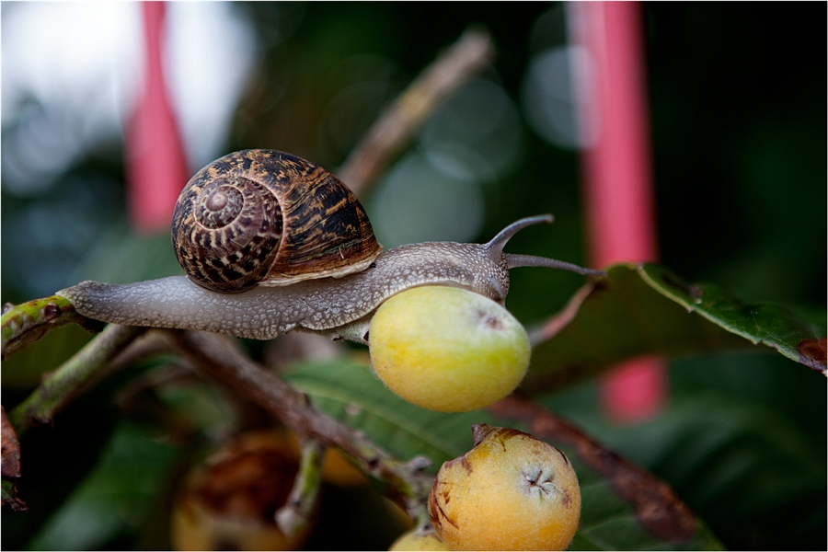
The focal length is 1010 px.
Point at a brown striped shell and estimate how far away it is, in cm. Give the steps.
Position in the image: (268, 224)
Edges: (174, 220), (373, 231)
Span in the image = √((373 − 174)² + (231 − 220)²) = 199 px
Real span ≈ 3.0 cm
Depth = focal length × real span ÷ span in the image = 1010 × 3.0 ÷ 199 = 15.2 cm
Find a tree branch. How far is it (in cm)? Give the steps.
Position in the image: (295, 409)
Edges: (168, 330), (426, 494)
Span in the image = √((426 − 168)² + (494 − 330)²) = 306 px
Real span ≈ 4.7 cm
Depth = focal length × real span ÷ span in the image = 1010 × 4.7 ÷ 306 = 15.5 cm
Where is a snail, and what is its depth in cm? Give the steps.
Position in the image: (293, 257)
Edges: (57, 293), (598, 271)
Span in the image = √((598 − 57)² + (293 − 271)²) = 541 px
Real span ≈ 8.4 cm
Depth = focal length × real span ÷ span in the image = 1010 × 8.4 ÷ 541 = 15.7 cm
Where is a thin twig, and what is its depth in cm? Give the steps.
Position in the image: (415, 108)
Edges: (345, 181), (485, 32)
Span in the image = √((485 − 345)² + (181 − 32)²) = 204 px
Real span ≈ 5.2 cm
Depth = focal length × real span ÷ span in the image = 1010 × 5.2 ÷ 204 = 25.7 cm
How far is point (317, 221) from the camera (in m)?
0.16
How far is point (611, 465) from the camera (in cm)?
15.8
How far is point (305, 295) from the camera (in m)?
0.16
